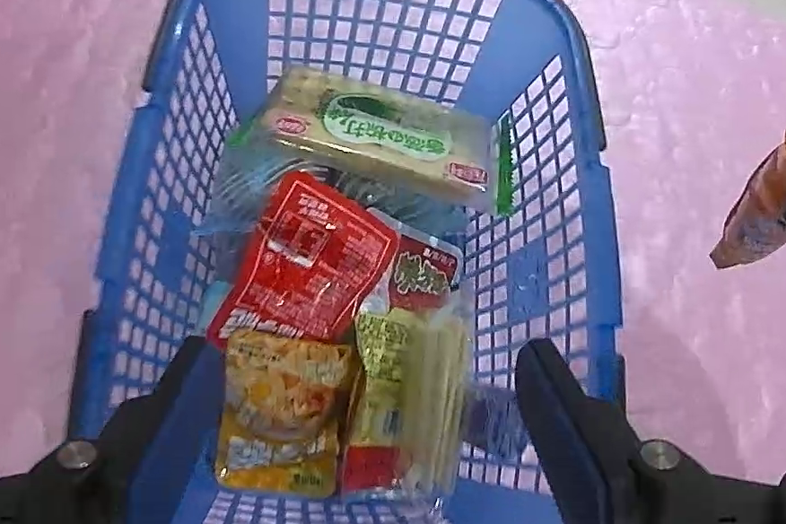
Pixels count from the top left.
> To line the red foil pouch up horizontally with the pale stick-snack pack in the image, which way should it not slide, left or right?
Left
> Should the camera swing right or left to carry the basket seen at (572, 245) away from the centre of the view?
Left
> Tap the pale stick-snack pack on its right side, camera view. Does the pale stick-snack pack end up closer or farther, relative to the red foil pouch?
Closer
> Taking image rows numbered from the bottom, is the row of the red foil pouch minus the row of the pale stick-snack pack positive or negative?
Positive
